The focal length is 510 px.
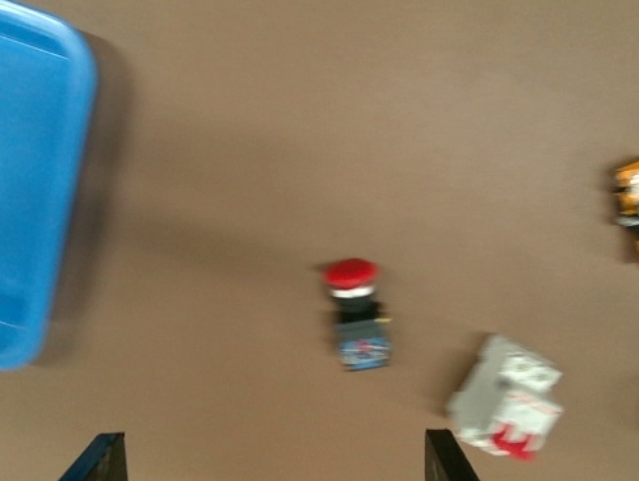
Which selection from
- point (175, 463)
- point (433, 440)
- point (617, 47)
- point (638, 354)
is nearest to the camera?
point (433, 440)

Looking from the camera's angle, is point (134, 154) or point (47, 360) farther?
point (47, 360)

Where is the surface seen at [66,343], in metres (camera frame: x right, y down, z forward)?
(-0.206, 0.084, 0.405)

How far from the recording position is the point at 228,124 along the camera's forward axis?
14.36 inches

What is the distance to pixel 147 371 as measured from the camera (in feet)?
1.344

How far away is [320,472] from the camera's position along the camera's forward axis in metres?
0.429

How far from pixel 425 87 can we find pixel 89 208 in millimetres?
262

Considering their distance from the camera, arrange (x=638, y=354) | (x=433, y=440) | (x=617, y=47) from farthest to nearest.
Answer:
(x=638, y=354) > (x=617, y=47) > (x=433, y=440)

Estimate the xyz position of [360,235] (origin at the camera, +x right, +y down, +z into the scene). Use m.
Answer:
(0.030, -0.003, 0.382)

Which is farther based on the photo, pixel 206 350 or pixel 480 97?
pixel 206 350

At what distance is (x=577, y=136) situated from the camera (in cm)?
36.4

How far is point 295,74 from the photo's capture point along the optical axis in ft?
1.171

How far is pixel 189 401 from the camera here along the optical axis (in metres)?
0.415

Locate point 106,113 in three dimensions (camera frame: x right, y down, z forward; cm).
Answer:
(-15.3, -9.1, 36.4)

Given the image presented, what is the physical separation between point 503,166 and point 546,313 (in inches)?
4.76

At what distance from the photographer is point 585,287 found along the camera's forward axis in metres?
0.390

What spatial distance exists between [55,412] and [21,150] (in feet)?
0.716

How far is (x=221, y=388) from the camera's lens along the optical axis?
41.2 centimetres

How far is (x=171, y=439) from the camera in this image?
424mm

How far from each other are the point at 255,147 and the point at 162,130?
0.068 metres

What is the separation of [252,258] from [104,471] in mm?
261

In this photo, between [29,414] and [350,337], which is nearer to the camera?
[350,337]

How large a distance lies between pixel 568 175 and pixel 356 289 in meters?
0.175
